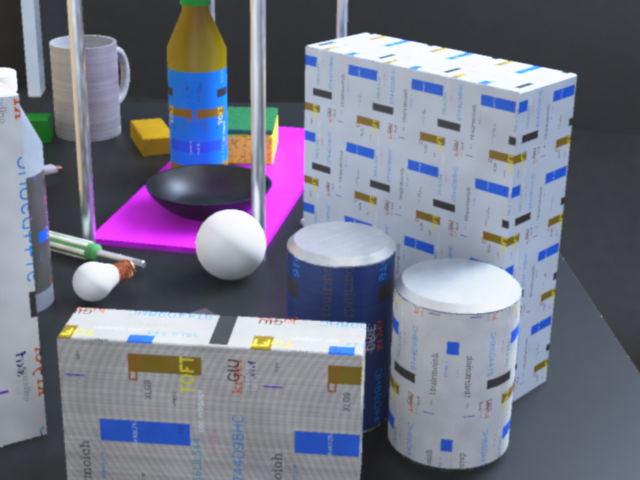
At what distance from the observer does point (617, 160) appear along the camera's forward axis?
11.538ft

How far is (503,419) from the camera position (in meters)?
0.682

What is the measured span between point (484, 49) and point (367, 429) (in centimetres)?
319.7

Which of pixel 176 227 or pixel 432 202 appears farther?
pixel 176 227

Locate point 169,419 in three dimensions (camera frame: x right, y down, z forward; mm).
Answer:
(-84, 100, 643)

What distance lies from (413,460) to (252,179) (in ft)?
1.109

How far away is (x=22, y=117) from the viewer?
0.835 meters

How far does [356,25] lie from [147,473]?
3307mm

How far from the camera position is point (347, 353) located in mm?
618

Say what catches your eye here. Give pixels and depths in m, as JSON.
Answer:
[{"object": "bottle", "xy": [197, 88], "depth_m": 1.115}, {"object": "ball", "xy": [230, 244], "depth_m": 0.905}]

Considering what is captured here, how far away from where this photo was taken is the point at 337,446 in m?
0.639

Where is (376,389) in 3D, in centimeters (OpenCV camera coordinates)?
(3.5, 9.2, 71.0)

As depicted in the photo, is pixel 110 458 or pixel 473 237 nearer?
pixel 110 458

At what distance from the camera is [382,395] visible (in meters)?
0.718

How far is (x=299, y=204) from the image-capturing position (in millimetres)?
1107

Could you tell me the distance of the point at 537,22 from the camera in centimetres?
371.4

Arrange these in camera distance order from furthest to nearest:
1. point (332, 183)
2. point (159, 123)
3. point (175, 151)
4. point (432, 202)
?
point (159, 123)
point (175, 151)
point (332, 183)
point (432, 202)

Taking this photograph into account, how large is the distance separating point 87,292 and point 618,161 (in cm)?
285.8
